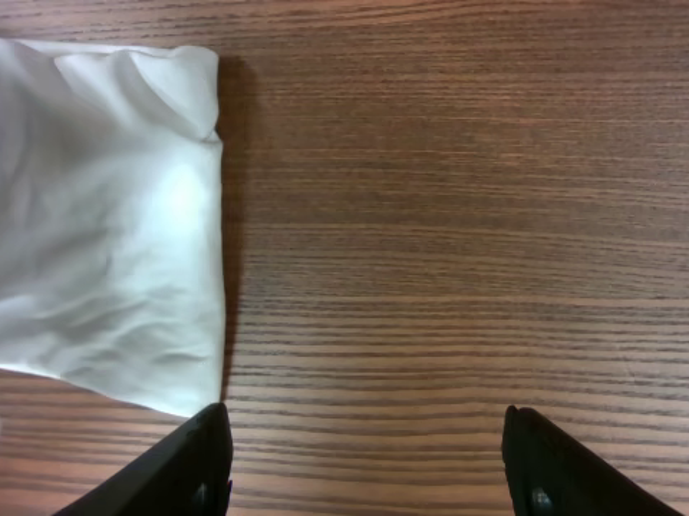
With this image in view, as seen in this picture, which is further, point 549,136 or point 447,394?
point 447,394

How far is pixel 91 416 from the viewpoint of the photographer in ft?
0.884

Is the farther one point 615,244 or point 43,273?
point 43,273

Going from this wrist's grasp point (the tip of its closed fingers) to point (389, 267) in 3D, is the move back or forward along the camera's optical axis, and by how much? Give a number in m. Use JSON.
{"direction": "forward", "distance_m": 0.119}

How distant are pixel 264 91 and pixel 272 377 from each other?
0.138 metres

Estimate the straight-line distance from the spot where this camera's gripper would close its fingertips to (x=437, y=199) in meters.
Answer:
0.128

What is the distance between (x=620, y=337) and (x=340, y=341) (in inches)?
5.09

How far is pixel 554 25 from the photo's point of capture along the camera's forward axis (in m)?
0.177

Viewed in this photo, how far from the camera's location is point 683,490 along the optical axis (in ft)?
0.701

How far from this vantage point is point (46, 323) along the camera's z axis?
25.8cm

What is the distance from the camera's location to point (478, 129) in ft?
0.629

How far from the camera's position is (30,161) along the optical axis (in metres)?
0.235

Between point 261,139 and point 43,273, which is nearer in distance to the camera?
point 261,139

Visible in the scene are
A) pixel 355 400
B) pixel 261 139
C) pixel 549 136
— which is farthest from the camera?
pixel 355 400

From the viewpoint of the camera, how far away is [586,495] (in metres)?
0.059

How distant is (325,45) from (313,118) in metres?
0.030

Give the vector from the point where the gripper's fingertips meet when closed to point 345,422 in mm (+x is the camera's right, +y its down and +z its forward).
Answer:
(-6, 50, 144)

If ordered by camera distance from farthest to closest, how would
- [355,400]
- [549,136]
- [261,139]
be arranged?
[355,400], [261,139], [549,136]

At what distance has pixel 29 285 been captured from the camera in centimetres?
25.3

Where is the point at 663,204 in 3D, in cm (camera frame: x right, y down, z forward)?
(13.4, -2.3, 18.5)

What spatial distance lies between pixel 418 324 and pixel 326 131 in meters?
0.098

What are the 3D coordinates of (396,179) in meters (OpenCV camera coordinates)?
(0.023, -0.034, 0.203)

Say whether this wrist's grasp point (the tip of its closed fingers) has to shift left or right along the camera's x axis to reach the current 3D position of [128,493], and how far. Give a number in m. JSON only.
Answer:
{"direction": "left", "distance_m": 0.034}

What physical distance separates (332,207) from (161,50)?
10.1 centimetres

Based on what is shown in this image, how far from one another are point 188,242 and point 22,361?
130 millimetres

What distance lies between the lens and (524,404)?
218mm

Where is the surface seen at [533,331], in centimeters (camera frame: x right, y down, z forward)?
(8.7, 3.4, 20.9)
